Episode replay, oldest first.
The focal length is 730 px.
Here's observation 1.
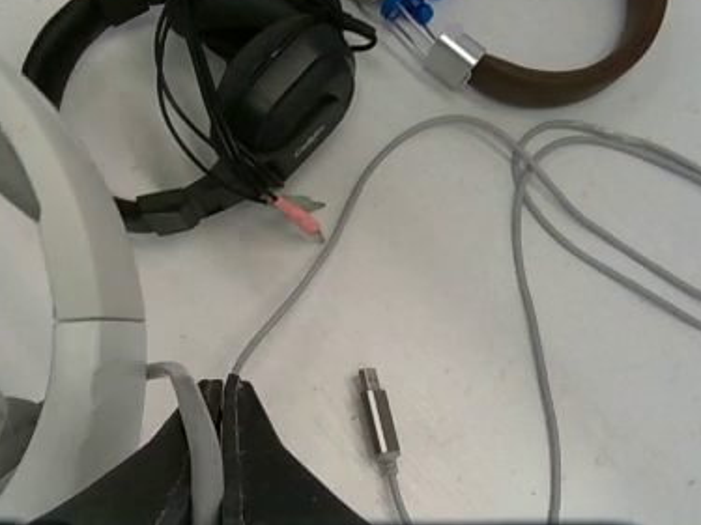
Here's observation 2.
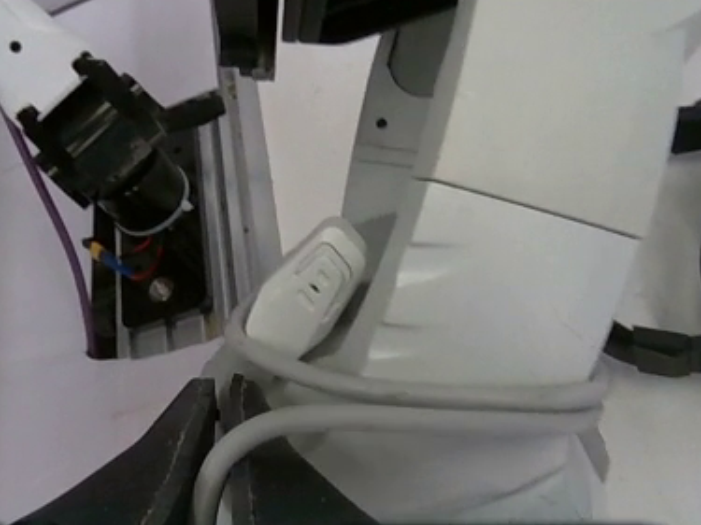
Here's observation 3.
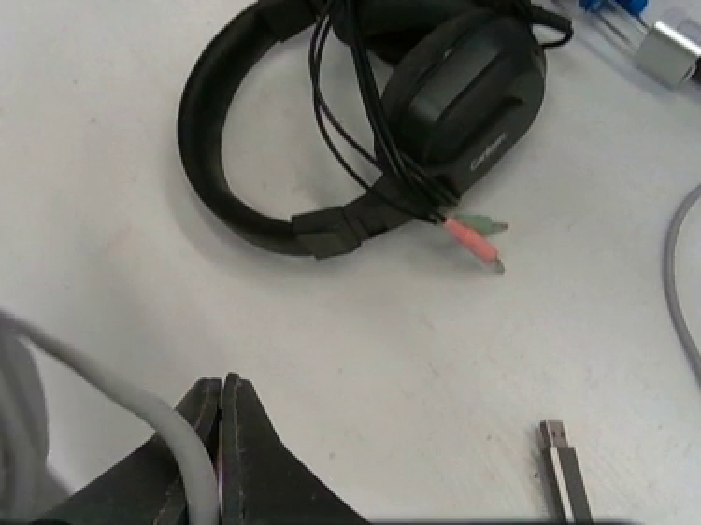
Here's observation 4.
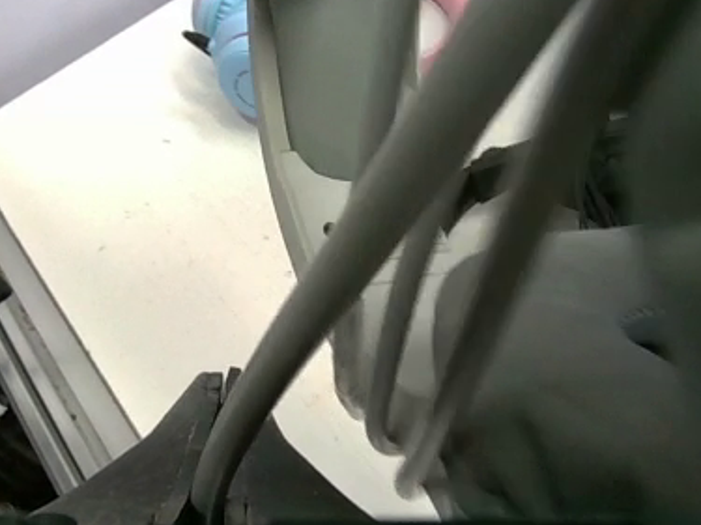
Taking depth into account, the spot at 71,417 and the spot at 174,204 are 16.7 centimeters apart.
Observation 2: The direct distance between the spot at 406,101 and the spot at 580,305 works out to 14.4 centimeters.
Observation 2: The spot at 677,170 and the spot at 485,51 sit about 37.7 centimeters from each other.
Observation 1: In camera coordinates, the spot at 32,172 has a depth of 14.2 centimeters.
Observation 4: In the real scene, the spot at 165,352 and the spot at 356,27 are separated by 32.3 centimeters, point to point.
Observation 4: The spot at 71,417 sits 43.7 centimeters from the camera.
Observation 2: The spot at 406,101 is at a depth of 25.8 centimeters.
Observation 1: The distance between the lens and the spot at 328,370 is 39.0 centimeters.
